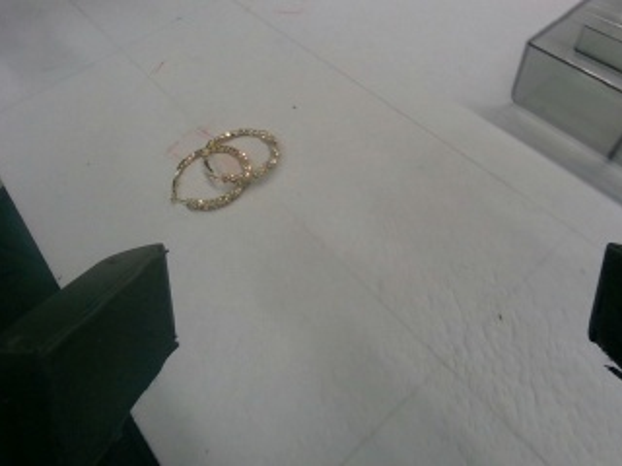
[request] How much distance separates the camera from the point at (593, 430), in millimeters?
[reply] 150 mm
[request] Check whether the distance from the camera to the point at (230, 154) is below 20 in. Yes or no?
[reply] yes
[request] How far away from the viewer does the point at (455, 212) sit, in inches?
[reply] 8.1 in
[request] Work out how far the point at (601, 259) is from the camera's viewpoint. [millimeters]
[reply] 182 mm
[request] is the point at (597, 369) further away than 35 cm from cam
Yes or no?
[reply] no
